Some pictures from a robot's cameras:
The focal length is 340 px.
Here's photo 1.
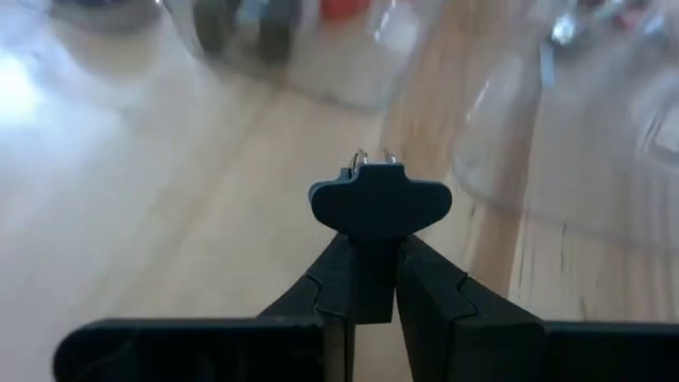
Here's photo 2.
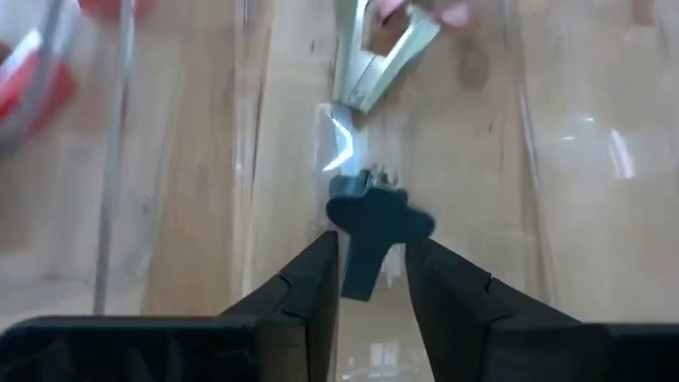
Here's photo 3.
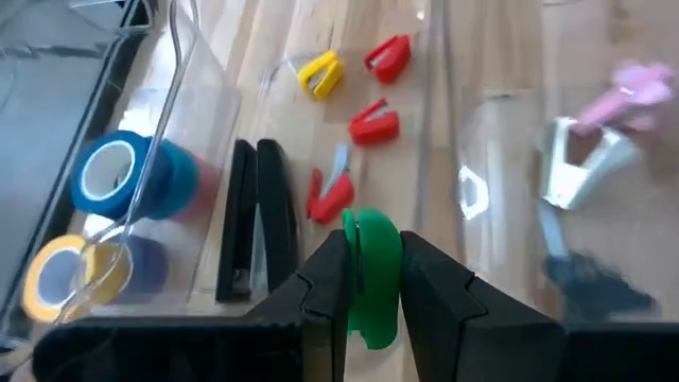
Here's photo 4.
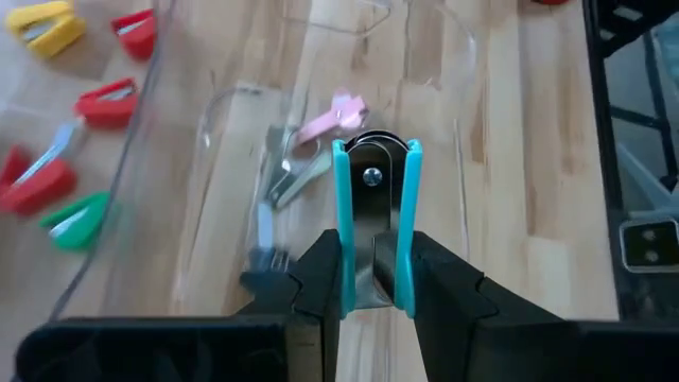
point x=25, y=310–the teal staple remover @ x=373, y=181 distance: 251 mm
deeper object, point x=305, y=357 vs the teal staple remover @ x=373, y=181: the teal staple remover @ x=373, y=181
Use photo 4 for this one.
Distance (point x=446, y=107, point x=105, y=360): 370 mm
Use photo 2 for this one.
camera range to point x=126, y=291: 162 mm
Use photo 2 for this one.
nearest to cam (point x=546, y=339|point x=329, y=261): point x=546, y=339
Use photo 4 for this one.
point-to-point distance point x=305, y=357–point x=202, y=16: 346 mm
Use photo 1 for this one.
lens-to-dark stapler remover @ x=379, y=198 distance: 90 mm
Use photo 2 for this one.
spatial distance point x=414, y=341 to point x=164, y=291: 124 mm
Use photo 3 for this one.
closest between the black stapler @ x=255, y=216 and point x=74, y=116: the black stapler @ x=255, y=216
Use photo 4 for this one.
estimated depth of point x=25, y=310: 213 mm
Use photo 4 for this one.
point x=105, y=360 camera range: 35 mm
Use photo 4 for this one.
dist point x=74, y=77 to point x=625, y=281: 537 mm
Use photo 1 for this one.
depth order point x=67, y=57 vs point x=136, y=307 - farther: point x=67, y=57
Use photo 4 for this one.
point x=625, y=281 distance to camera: 351 mm
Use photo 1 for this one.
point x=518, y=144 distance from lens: 227 mm
